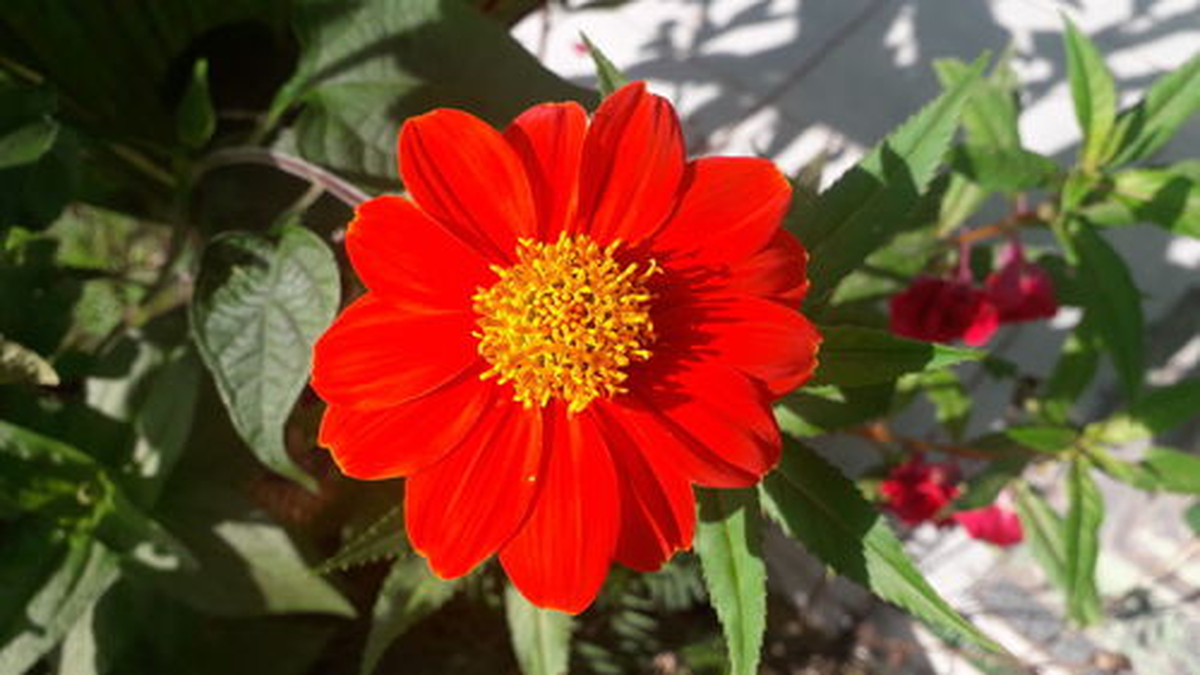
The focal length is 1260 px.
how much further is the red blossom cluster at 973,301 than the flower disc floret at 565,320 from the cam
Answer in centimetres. 7.4 cm.
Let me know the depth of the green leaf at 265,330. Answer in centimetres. 21.9 cm.
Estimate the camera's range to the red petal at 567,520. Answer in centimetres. 18.0 cm.
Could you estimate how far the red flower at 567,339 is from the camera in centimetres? 18.6 cm.
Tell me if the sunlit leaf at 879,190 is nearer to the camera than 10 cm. No.
